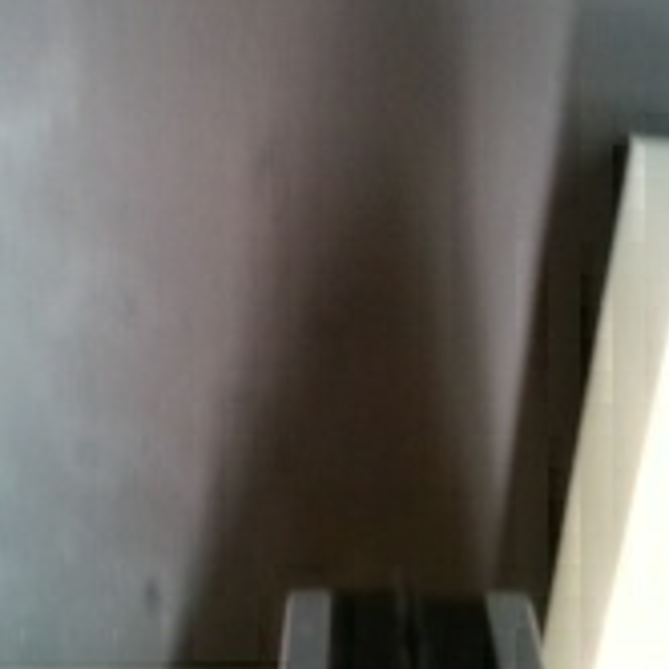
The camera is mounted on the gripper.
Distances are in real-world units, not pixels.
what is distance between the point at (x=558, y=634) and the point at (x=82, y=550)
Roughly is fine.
My estimate is 14 centimeters.
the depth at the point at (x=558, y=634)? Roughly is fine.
It's about 19 centimeters away.
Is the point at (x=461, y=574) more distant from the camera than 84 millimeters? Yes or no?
yes
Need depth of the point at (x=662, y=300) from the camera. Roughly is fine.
Maybe 13 centimeters.
